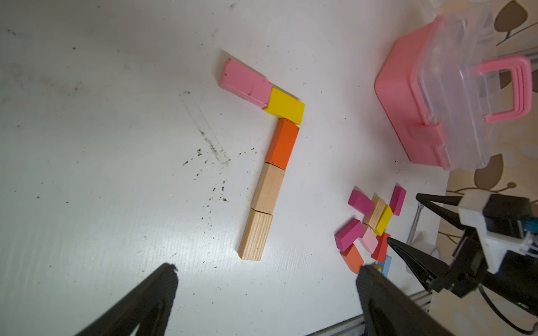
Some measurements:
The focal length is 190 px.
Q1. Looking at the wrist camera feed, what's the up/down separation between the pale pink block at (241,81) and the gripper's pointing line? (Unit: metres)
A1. up: 0.073

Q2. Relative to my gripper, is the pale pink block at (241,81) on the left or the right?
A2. left

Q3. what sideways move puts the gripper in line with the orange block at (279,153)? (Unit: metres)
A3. right: 0.015

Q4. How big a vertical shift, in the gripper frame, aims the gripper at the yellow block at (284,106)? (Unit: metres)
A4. up: 0.042

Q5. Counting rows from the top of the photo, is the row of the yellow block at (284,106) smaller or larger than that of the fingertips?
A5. smaller

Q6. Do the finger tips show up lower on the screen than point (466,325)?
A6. no

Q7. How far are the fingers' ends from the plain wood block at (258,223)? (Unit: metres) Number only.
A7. 0.151

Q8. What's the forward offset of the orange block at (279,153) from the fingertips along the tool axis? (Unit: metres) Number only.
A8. 0.169

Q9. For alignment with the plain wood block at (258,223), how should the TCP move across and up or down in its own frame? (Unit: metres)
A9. left: 0.012, down: 0.084

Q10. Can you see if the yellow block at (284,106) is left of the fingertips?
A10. no

